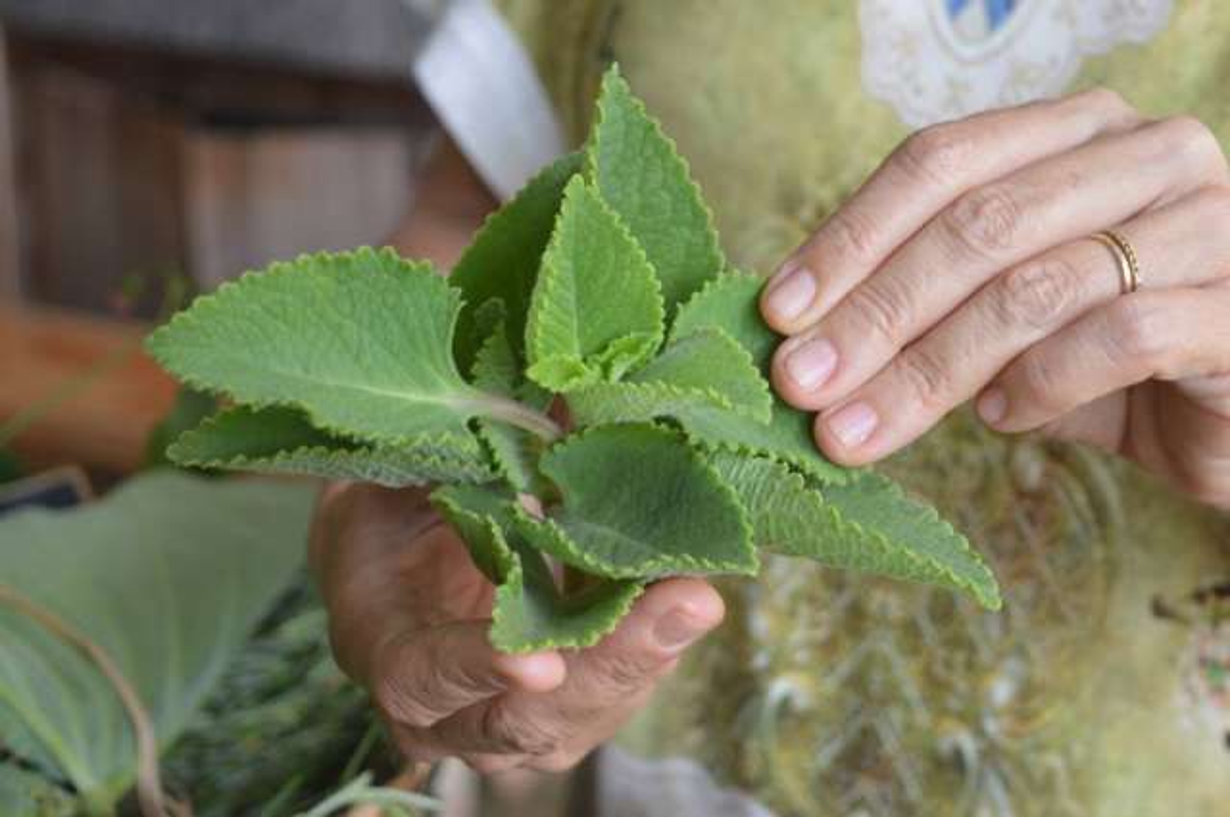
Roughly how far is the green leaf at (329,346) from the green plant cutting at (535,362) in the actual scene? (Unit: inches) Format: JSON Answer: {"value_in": 1.6}
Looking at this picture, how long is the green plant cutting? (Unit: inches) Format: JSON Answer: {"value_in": 6.6}
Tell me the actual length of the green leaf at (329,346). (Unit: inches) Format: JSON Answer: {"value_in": 2.6}
